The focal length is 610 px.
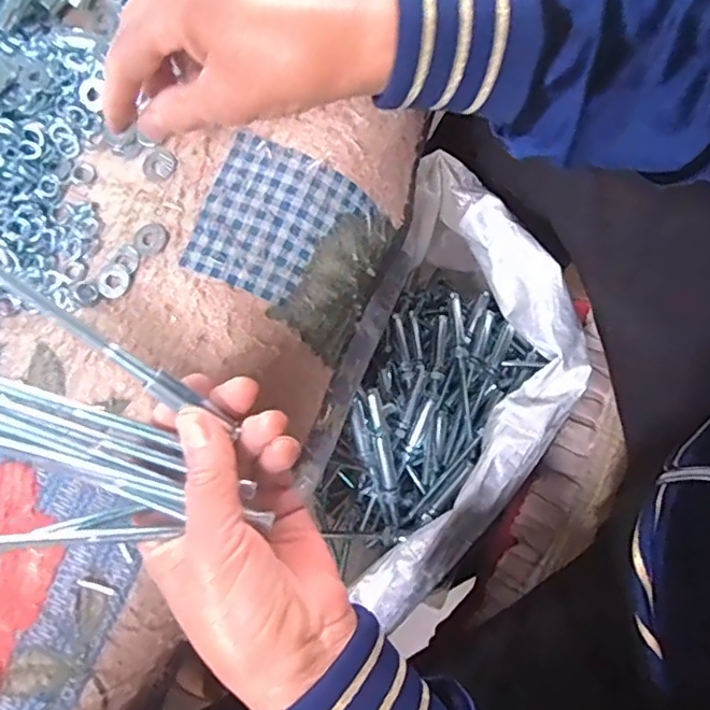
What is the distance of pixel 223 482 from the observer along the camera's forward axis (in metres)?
0.246

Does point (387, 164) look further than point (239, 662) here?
Yes

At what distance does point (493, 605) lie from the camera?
469 mm

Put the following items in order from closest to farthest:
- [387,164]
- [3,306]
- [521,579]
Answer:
[3,306] < [387,164] < [521,579]

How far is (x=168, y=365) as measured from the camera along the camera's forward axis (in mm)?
311

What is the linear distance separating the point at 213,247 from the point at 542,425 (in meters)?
0.235

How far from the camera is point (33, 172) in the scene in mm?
337

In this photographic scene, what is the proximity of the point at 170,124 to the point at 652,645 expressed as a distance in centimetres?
38.0

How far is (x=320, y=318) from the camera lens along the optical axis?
0.341 m

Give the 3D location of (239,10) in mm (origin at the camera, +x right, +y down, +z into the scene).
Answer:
(-49, -145, 253)

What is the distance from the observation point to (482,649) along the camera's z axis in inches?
14.98

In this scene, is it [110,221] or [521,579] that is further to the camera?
[521,579]

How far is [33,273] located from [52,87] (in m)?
0.112

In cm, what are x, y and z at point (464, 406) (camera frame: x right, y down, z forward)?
(9.2, 4.3, 51.6)

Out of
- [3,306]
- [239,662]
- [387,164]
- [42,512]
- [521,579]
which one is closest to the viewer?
[239,662]

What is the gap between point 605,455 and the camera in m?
0.490

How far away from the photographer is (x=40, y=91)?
1.130ft

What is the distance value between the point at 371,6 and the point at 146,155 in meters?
0.157

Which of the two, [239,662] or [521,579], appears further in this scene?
[521,579]

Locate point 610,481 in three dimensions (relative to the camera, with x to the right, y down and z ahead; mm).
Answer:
(201, 99, 483)

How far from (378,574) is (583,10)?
32.1 centimetres

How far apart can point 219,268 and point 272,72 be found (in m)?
0.105

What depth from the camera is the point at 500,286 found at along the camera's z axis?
45.0 cm
